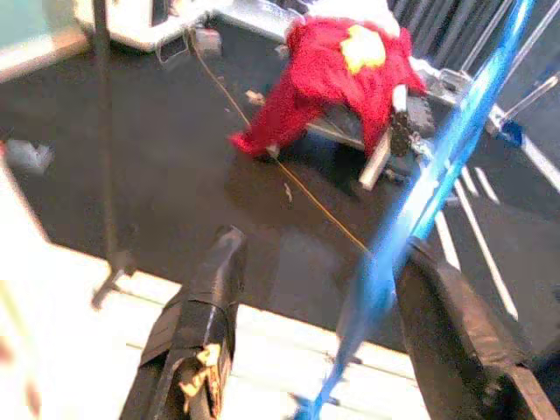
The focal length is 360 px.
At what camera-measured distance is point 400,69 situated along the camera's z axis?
4.180 feet

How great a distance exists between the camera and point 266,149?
54.91 inches

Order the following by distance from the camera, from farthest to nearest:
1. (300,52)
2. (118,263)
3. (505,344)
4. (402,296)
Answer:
(300,52) → (118,263) → (402,296) → (505,344)

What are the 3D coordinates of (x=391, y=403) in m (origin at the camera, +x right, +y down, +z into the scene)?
(0.283, 0.503, 0.902)

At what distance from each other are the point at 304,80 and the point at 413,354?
3.930 feet

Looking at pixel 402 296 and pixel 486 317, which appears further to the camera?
pixel 402 296

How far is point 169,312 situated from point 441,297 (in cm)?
5.5

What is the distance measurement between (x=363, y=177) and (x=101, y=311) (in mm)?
1090

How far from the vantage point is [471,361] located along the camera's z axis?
64 mm

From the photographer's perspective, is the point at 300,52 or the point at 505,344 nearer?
the point at 505,344

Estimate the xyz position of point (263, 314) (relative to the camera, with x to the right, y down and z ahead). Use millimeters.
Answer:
(-46, 291, 955)

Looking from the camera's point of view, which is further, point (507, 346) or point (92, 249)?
point (92, 249)

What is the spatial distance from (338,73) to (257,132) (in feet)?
1.202

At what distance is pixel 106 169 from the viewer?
2.135 feet

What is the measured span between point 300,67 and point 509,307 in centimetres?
115.2

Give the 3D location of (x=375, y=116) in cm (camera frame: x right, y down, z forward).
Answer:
(32.2, -30.4, 120.0)

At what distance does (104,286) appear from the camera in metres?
0.803

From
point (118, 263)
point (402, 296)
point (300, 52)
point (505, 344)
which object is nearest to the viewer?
point (505, 344)

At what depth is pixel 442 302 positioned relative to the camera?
0.073 metres

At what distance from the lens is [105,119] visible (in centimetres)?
60.1

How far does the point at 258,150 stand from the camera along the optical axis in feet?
4.631

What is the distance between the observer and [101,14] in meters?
0.519

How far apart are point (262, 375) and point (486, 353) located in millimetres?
877
